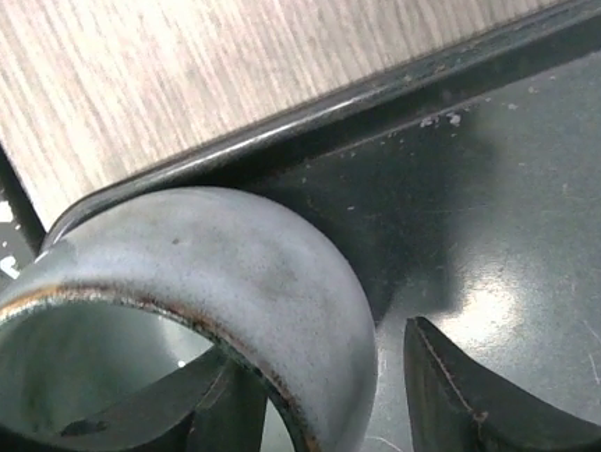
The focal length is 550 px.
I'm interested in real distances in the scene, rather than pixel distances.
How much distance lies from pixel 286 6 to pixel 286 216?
6.9 cm

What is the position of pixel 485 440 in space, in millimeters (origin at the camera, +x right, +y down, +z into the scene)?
(22, 26, 62)

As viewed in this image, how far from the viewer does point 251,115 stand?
6.99 inches

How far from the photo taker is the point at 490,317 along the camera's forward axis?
0.176 metres

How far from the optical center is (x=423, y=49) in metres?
0.163

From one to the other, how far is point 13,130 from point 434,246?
5.73 inches

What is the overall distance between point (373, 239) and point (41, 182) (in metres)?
0.115

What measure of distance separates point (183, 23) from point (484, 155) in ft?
0.331

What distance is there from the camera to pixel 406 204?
0.173m

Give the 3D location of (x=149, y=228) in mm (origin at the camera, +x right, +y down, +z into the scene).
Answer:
(-31, 1, 116)

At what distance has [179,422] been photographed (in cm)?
7.6

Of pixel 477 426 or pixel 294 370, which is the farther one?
pixel 294 370

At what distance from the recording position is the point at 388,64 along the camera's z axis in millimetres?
166

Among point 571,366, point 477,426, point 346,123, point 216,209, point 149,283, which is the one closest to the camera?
point 477,426

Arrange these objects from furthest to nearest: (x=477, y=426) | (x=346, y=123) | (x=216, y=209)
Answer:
(x=346, y=123), (x=216, y=209), (x=477, y=426)

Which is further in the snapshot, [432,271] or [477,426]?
[432,271]

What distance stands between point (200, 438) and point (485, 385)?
0.156 ft

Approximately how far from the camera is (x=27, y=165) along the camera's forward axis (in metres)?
0.195

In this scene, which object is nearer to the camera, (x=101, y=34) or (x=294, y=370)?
(x=294, y=370)

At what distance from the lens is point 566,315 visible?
0.172 meters

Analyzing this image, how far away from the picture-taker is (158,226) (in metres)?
0.117

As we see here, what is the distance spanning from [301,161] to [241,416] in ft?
0.304

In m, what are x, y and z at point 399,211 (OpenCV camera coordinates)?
(0.032, -0.005, 0.174)
